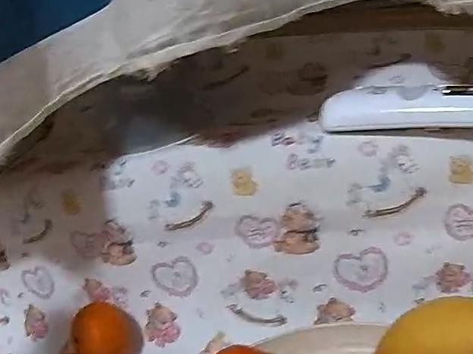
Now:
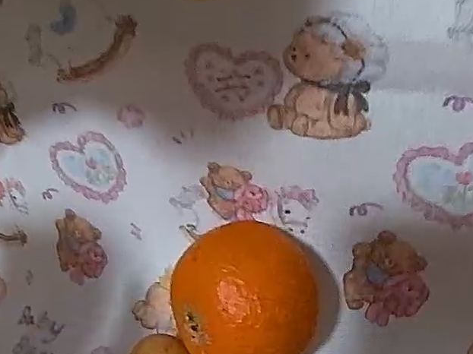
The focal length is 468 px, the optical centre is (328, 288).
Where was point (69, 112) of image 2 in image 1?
[28, 256]
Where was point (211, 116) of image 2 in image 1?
[82, 258]
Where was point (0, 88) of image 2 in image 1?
out of view
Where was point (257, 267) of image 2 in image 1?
[99, 317]
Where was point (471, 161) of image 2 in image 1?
[176, 266]
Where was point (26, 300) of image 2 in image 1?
[8, 352]
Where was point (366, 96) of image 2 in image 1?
[132, 246]
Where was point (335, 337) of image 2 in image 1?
out of view
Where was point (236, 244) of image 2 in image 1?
[93, 309]
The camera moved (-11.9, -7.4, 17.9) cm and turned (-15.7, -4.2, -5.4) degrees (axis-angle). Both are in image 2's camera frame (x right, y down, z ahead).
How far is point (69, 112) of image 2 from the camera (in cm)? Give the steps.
Same point in image 1: (28, 256)
Lens distortion: too large to triangulate
Estimated depth ≈ 13.7 cm
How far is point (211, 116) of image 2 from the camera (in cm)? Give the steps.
Same point in image 1: (82, 258)
Lens distortion: too large to triangulate
Estimated depth ≈ 13.1 cm
